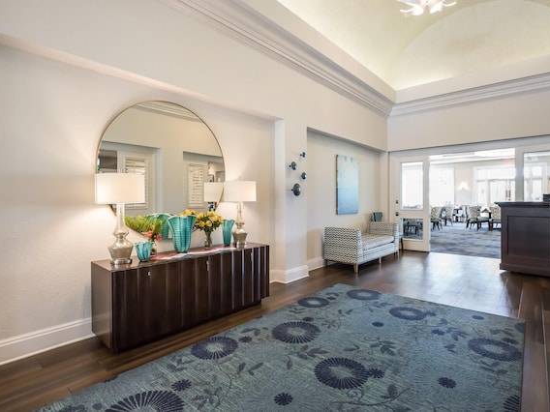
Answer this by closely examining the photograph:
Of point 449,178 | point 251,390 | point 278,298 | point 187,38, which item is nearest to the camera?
point 251,390

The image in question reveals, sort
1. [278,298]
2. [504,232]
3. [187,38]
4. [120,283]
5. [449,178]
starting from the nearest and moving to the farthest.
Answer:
1. [120,283]
2. [187,38]
3. [278,298]
4. [504,232]
5. [449,178]

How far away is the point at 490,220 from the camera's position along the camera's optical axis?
11755 millimetres

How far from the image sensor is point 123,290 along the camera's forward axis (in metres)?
2.51

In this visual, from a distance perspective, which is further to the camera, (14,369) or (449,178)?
(449,178)

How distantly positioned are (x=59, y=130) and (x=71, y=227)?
0.84m

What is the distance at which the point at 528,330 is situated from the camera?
9.58 ft

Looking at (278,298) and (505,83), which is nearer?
(278,298)

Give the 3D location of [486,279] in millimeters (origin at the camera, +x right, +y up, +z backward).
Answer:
(3288, -1151, -4767)

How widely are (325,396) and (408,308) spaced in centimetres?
198

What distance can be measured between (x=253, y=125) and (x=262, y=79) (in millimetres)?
620

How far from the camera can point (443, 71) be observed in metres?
6.88

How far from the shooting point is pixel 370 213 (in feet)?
24.7

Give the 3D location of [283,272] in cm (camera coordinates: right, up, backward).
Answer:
(12, -101, -466)

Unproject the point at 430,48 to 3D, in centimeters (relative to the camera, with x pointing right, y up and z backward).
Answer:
(348, 353, -688)

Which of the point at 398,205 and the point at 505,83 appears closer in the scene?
the point at 505,83

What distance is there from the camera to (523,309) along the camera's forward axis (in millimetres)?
3462

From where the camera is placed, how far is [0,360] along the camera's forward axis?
235 centimetres

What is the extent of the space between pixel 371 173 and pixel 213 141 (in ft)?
16.1

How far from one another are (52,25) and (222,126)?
6.27 ft

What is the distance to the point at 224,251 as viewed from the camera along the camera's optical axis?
11.0 feet

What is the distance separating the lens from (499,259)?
633cm

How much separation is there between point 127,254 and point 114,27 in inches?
79.5
